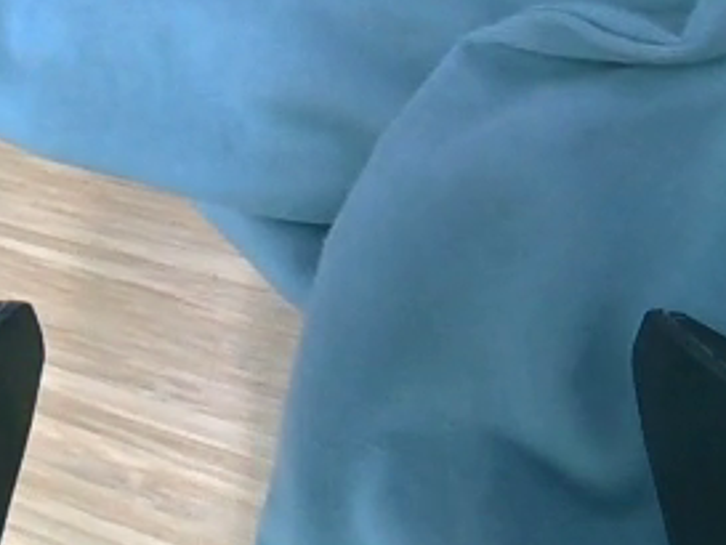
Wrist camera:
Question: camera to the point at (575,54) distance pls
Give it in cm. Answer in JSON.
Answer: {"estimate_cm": 15.0}

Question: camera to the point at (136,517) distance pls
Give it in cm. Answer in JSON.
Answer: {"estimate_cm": 22.4}

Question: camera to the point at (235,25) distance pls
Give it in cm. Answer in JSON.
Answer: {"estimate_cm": 18.0}

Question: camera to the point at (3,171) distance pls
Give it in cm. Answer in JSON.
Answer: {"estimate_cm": 23.8}

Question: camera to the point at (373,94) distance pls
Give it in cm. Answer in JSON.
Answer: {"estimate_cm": 17.4}

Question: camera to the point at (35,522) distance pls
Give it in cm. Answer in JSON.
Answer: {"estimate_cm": 23.4}

